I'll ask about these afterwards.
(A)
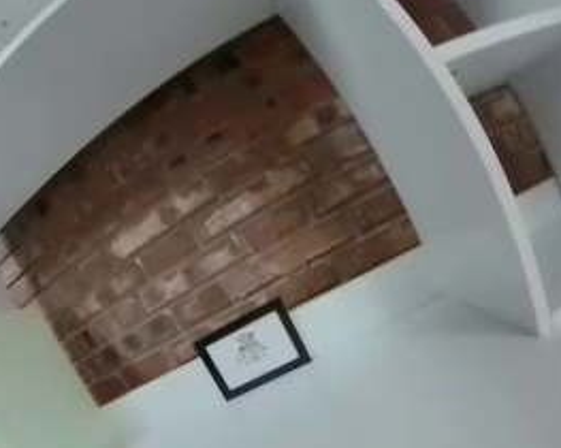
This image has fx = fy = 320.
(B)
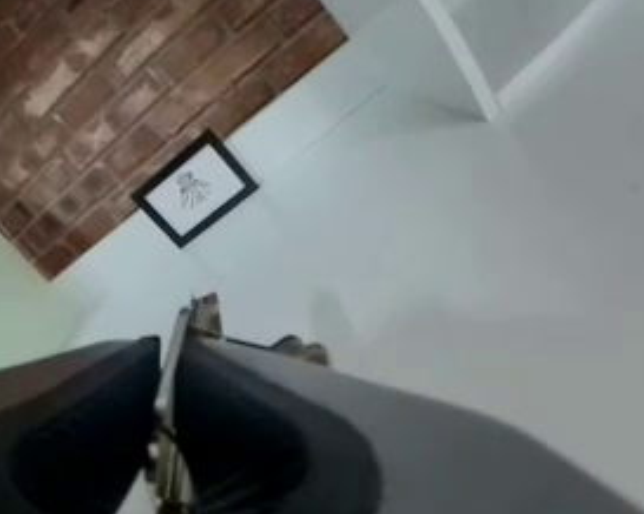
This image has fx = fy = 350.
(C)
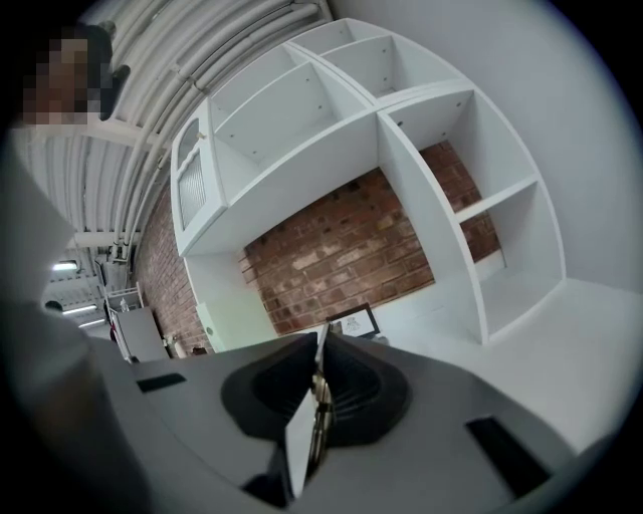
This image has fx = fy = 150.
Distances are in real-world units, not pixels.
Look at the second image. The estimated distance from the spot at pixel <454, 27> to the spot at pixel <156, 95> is 0.435 meters.
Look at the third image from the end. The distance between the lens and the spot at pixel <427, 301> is 0.487 meters.
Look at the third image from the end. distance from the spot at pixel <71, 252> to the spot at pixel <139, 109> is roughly 0.315 meters
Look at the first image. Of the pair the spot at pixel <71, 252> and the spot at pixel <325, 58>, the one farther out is the spot at pixel <71, 252>.
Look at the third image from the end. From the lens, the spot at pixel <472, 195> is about 0.311 meters away.
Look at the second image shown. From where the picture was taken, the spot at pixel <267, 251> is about 0.376 meters away.
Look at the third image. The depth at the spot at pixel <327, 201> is 0.586 meters.
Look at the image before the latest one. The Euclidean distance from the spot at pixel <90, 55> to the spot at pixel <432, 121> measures 0.499 meters.
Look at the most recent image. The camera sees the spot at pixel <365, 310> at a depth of 0.470 meters.
